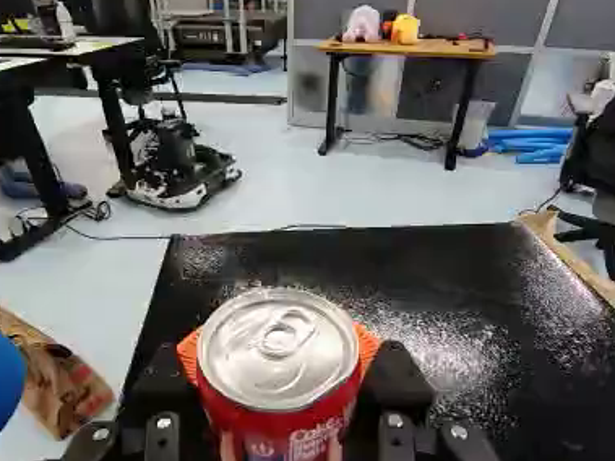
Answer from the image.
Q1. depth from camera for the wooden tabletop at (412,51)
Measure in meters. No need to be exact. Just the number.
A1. 2.42

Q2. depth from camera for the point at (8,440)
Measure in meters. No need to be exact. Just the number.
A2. 0.99

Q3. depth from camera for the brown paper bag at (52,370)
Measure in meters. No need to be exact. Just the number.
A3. 0.91

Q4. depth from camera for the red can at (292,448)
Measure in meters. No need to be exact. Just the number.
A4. 0.12

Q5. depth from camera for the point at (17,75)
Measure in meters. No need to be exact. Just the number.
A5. 1.48

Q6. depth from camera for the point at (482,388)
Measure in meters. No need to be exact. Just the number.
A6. 0.32

